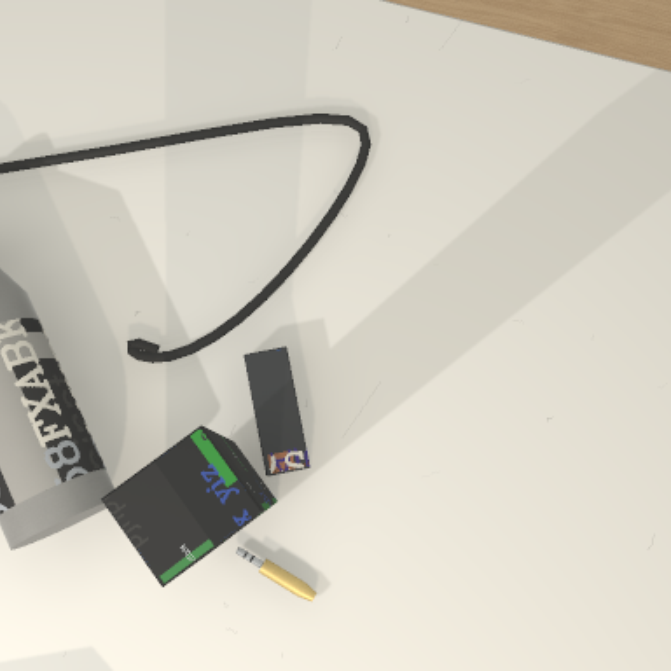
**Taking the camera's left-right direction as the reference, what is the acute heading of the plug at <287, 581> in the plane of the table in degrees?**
31

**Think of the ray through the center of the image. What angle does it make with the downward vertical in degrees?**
9

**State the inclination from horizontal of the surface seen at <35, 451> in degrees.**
16

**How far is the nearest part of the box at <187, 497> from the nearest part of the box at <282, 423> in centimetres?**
0.3

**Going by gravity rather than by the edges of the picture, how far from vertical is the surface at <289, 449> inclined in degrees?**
90

